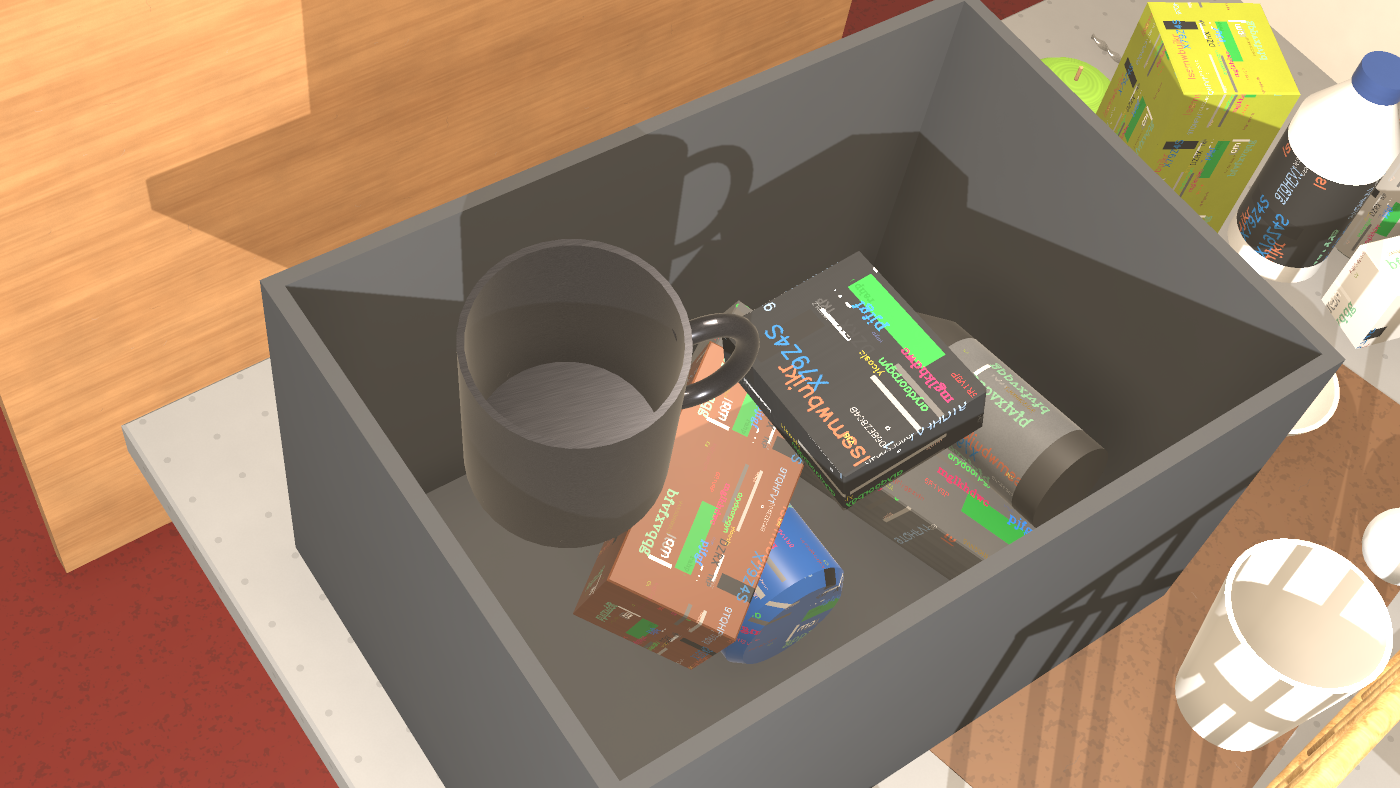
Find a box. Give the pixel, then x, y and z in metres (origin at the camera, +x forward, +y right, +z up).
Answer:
(698, 531), at (0.738, -0.001, -0.061)

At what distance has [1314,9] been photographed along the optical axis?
1.266 m

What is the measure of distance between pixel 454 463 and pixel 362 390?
114 mm

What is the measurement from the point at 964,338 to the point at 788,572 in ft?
0.565

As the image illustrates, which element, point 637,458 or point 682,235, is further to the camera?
point 682,235

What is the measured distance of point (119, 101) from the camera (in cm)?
111.7

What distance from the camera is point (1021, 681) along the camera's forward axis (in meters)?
0.845

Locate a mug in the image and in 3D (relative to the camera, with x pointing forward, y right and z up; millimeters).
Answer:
(579,379), at (752, -54, 7)

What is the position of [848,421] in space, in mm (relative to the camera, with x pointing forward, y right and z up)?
(711, 63, -12)

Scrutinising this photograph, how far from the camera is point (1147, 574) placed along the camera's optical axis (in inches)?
32.67

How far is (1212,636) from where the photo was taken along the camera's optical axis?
81.1cm

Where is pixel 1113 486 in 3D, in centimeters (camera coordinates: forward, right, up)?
(67.1, 16.6, -3.7)

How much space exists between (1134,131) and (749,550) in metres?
0.355

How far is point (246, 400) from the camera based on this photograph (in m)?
0.899

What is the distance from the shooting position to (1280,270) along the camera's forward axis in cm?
103.9

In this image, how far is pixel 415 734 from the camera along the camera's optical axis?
79.8 centimetres

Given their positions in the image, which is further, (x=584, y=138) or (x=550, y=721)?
(x=584, y=138)

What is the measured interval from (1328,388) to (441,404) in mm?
516

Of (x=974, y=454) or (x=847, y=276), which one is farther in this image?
(x=974, y=454)
